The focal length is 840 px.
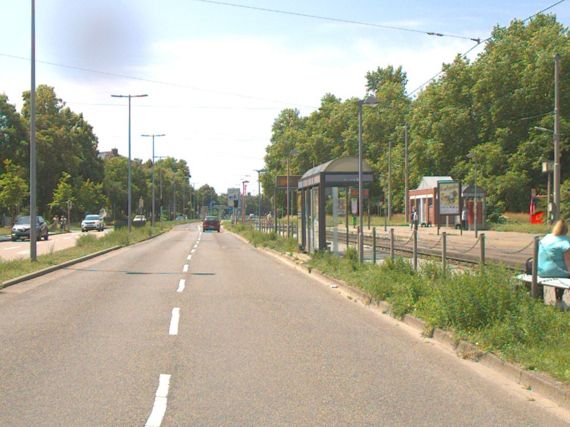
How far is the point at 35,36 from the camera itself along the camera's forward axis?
2365 cm

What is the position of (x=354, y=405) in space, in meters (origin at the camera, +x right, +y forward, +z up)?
(0.57, 6.94, -1.51)

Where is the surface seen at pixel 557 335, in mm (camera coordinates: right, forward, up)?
(2787, 8692, -1186)

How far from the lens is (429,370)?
8.53 meters

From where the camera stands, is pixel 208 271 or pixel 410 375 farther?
pixel 208 271

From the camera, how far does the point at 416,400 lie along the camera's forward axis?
7.20 meters

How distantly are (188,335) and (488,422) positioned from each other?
4.93 meters

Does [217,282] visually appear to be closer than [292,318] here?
No

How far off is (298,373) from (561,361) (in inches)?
96.6

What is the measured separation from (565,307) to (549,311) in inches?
50.0

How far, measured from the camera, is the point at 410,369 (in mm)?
8603

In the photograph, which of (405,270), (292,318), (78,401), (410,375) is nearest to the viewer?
(78,401)

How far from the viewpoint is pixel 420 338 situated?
10.7 meters

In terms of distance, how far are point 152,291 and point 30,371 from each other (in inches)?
328

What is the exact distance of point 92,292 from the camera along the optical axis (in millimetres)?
16038

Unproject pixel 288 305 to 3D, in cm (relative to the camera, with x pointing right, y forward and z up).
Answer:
(5, 1448, -151)

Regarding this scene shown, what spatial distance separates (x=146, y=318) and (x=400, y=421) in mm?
6414

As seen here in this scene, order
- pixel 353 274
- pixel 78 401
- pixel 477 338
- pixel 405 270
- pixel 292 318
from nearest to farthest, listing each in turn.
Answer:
pixel 78 401, pixel 477 338, pixel 292 318, pixel 405 270, pixel 353 274

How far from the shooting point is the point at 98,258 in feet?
90.0

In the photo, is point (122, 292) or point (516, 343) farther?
point (122, 292)

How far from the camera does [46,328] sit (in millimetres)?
11162

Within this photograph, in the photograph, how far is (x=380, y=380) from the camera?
317 inches

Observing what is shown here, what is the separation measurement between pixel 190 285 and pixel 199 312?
15.4 feet
